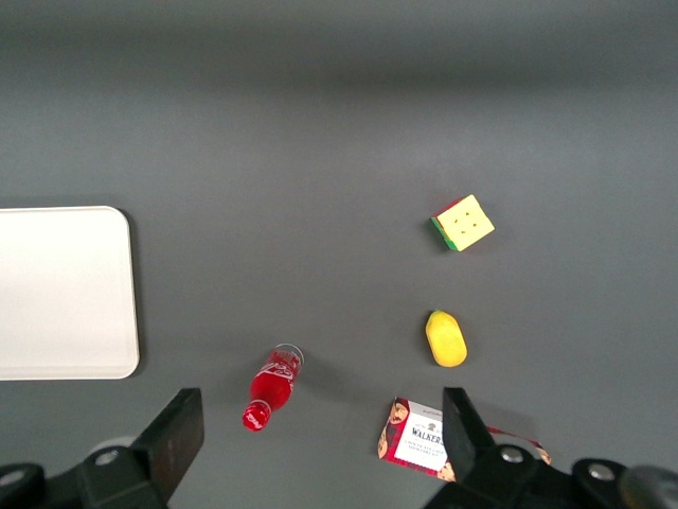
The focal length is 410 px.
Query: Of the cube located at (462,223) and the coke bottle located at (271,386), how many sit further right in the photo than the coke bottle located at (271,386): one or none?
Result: one
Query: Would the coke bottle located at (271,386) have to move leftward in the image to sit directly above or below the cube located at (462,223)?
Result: no
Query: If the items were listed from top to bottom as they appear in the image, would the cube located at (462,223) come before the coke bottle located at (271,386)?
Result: yes
